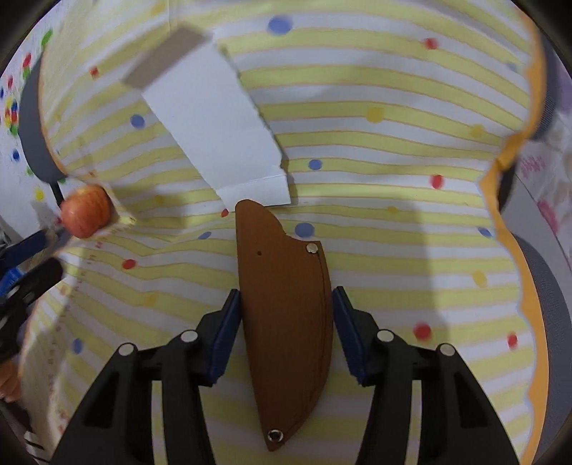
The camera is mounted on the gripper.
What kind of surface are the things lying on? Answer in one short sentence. They are lying on a white cloth with yellow stripes and colourful dots.
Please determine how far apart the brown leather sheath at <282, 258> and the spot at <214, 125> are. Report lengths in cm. About 11.1 cm apart.
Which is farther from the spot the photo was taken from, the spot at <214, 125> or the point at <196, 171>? The point at <196, 171> is further away.
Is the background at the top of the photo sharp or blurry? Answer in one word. Blurry
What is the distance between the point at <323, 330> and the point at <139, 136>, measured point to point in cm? They're about 21.8 cm apart.
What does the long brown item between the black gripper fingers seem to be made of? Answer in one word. Leather
